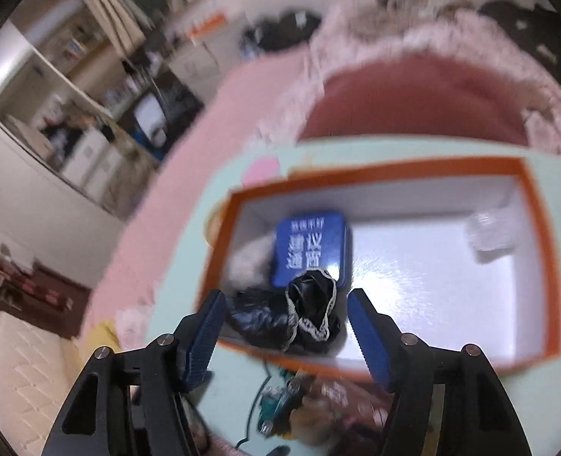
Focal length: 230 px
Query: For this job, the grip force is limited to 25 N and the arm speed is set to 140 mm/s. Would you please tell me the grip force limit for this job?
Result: 25 N
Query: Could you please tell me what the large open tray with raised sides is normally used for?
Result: Holding or carrying items
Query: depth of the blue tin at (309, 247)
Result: 7 inches.
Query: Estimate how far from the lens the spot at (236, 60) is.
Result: 42 inches.
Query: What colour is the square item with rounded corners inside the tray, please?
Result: The square item is blue.
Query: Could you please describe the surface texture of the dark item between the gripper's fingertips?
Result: It looks crumpled and shiny.
